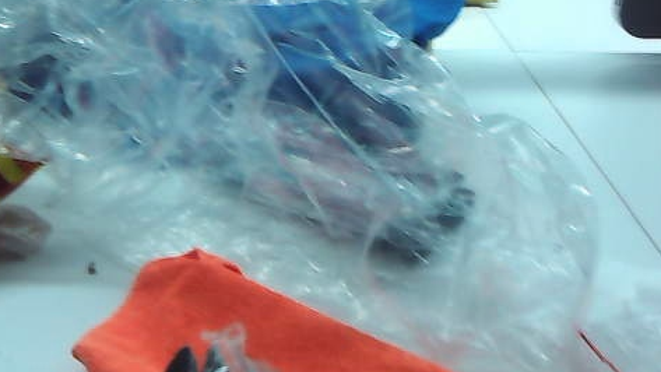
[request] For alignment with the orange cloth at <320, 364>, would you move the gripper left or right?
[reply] right
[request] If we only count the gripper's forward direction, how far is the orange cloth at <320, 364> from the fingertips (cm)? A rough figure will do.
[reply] 13
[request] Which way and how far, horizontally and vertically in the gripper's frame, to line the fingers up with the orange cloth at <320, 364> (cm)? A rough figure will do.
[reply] right by 4 and down by 18
